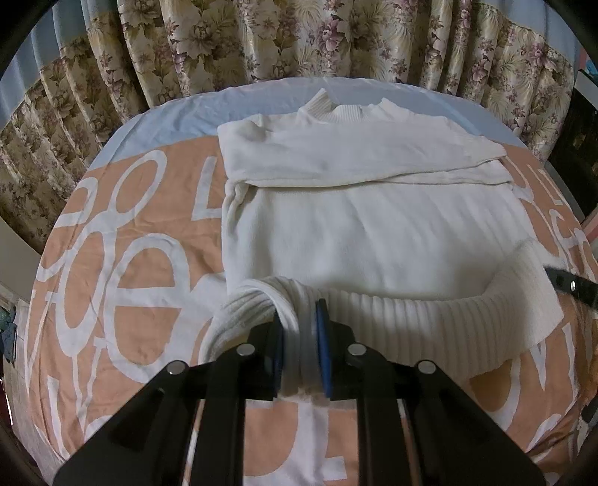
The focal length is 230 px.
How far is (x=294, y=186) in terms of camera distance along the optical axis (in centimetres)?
21.3

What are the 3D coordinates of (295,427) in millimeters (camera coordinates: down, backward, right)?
(118, -114, -3)

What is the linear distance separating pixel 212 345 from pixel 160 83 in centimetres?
80.6

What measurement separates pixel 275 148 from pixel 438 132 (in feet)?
0.842

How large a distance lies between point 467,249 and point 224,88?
79.6cm

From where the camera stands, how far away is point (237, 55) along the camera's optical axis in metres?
0.528

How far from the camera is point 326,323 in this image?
9.1 centimetres

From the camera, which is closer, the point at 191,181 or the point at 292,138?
the point at 191,181

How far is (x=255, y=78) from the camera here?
0.559 meters

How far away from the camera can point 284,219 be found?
0.201 meters

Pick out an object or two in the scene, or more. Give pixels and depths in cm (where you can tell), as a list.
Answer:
- curtains (299, 37)
- white sweater (366, 224): 19.4 cm

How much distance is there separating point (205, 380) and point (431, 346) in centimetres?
11.8

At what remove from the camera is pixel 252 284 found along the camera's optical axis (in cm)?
11.6

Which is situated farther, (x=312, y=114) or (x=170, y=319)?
(x=312, y=114)

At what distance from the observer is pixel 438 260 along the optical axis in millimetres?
171

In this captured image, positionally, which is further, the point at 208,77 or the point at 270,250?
the point at 208,77

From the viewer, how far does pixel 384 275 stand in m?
0.167

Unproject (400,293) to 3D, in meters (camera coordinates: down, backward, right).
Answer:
(0.036, -0.158, 0.075)
